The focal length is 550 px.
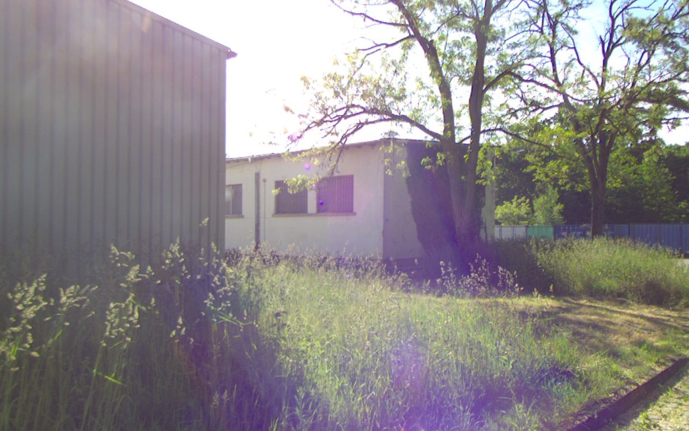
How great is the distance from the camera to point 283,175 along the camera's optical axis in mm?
22196

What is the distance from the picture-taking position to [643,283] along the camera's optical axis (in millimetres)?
13356

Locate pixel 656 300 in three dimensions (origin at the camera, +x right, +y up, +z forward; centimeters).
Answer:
(724, -190, 1294)

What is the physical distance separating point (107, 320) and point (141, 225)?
357cm

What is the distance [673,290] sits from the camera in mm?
13104

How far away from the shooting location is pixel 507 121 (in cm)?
1863

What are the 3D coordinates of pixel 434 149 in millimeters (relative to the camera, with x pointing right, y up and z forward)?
(3535, 2491, 21940)

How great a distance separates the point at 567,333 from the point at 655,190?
6731 centimetres

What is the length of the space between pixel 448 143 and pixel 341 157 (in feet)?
13.4

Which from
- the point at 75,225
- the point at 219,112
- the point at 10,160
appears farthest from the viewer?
the point at 219,112

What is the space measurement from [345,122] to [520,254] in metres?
6.88

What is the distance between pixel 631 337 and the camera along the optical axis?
8.30m

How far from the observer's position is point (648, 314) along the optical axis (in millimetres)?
10542

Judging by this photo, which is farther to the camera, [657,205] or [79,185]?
[657,205]

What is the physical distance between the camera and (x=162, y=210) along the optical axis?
8.40 metres

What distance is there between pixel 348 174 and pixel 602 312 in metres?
11.6

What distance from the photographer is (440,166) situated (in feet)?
72.3

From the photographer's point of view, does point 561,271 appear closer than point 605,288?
No

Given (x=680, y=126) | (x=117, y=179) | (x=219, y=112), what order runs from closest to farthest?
(x=117, y=179) < (x=219, y=112) < (x=680, y=126)

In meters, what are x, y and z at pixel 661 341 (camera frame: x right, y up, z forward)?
(4.61, -1.77, 8.08)

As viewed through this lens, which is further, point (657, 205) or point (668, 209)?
point (657, 205)

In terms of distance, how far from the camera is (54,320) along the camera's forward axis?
158 inches

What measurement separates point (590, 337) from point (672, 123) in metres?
22.5
